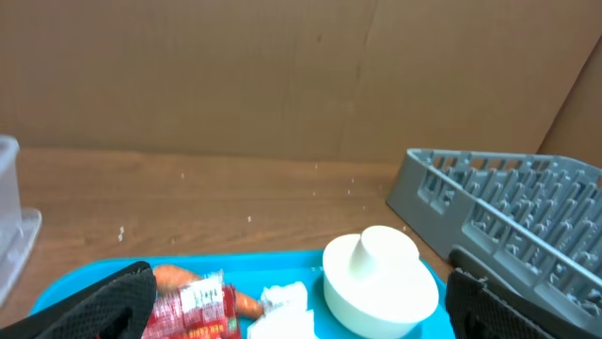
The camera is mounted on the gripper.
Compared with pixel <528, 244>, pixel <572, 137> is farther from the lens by 52.0 cm.
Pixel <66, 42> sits 46.6 cm from the camera.
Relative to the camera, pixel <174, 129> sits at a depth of 57.4 cm.
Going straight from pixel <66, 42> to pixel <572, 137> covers 121.1 cm.
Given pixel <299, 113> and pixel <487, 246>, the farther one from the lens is pixel <299, 113>.
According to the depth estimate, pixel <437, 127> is 76.8 cm from the camera.
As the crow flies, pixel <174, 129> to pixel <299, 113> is 24.6 cm.
